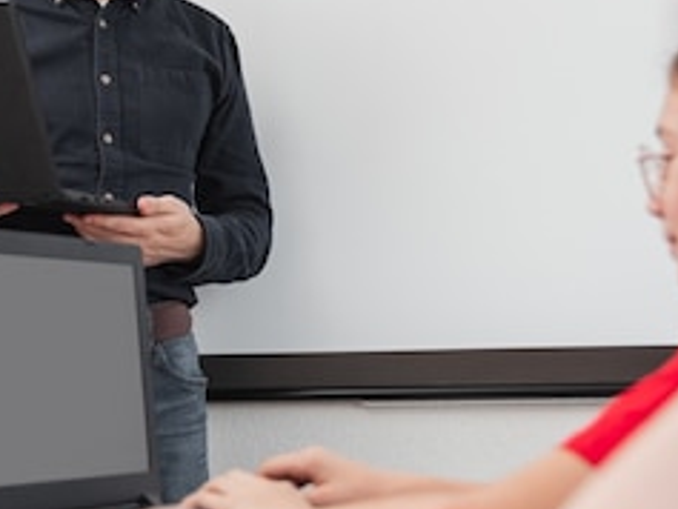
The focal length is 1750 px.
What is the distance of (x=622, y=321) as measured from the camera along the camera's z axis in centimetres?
299

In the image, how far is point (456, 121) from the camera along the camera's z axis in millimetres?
3044

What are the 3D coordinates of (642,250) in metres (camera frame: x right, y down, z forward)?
(0.51, -0.01, 2.99)

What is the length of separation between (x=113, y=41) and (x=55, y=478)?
4.16 ft

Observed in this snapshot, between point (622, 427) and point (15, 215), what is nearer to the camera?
point (622, 427)

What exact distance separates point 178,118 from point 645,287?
2.74 feet

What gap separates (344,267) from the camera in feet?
9.99

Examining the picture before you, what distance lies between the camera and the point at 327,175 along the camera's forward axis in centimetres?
306

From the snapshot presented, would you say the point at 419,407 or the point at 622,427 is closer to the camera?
the point at 622,427

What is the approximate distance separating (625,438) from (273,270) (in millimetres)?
1607

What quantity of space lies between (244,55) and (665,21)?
0.72 meters

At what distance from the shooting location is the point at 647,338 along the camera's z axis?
117 inches

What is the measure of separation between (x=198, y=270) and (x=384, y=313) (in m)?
0.53

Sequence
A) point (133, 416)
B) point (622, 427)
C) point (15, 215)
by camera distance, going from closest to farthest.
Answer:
1. point (622, 427)
2. point (133, 416)
3. point (15, 215)

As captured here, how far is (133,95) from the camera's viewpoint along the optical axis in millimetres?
2796

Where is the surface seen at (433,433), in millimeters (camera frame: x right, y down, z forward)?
(159, 302, 2967)

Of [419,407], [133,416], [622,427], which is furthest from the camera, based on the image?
[419,407]

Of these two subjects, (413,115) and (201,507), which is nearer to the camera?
(201,507)

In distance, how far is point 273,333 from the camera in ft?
9.97

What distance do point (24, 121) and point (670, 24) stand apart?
1.35 m

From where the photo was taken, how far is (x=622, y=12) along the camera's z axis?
303 cm

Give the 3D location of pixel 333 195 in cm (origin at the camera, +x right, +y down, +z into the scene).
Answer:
(-1, -10, 306)

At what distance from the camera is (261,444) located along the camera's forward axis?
300 centimetres
